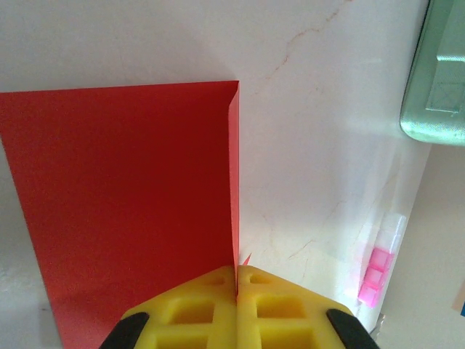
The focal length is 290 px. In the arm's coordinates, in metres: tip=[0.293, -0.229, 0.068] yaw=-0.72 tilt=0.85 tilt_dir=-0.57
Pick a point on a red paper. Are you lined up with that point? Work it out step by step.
Red paper: at (125, 172)
Going straight down, the gripper lands at: (157, 233)
Offset right in the image ≈ -0.009 m
Offset up in the image ≈ 0.030 m
Image right, in the arm's axes = (cos(yaw), sin(yaw)) = (cos(-0.72), sin(-0.72)) = (0.752, -0.659)
Image up, in the arm's axes = (-sin(yaw), cos(yaw)) = (0.659, 0.752)
Move = offset right * image right + offset up * image up = -0.009 * (0.752, -0.659) + 0.030 * (0.659, 0.752) = (0.013, 0.028) m
Target = tip + move = (0.293, -0.229) + (0.013, 0.028) = (0.306, -0.201) m
Distance to move = sqrt(0.013^2 + 0.028^2) = 0.031 m
Lined up (within 0.02 m)? 0.031 >= 0.02, so no
